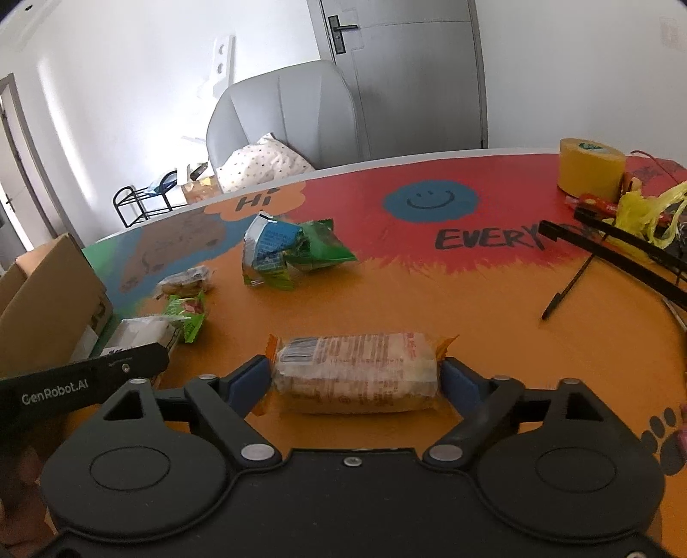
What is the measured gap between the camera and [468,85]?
1.46 metres

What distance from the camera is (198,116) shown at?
160.7 cm

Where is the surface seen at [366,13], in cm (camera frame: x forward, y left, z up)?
(123.6, -6.9, 140.7)

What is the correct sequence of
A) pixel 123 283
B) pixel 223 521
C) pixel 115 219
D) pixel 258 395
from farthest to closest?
1. pixel 115 219
2. pixel 123 283
3. pixel 258 395
4. pixel 223 521

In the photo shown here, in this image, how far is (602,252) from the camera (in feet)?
0.61

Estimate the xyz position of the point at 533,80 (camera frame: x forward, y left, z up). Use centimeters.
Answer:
(91.5, -69.9, 79.0)

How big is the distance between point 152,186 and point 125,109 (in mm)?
679

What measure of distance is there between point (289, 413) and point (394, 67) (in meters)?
1.79

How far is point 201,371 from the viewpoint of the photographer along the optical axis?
194 mm

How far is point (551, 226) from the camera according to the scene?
220 mm

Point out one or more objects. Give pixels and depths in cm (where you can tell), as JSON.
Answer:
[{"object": "yellow tape roll", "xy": [591, 168], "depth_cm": 23.5}, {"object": "long clear-wrapped cracker pack", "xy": [356, 369]}, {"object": "colourful table", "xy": [430, 292], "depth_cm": 21.1}]

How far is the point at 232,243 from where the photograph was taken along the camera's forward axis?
0.32 meters

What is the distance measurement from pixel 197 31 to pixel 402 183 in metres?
1.87

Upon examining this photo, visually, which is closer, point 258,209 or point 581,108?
point 258,209

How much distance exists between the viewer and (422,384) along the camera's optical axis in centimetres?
11.9

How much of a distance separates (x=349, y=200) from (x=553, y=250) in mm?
210

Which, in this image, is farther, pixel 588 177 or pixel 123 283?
pixel 123 283

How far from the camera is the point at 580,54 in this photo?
566mm
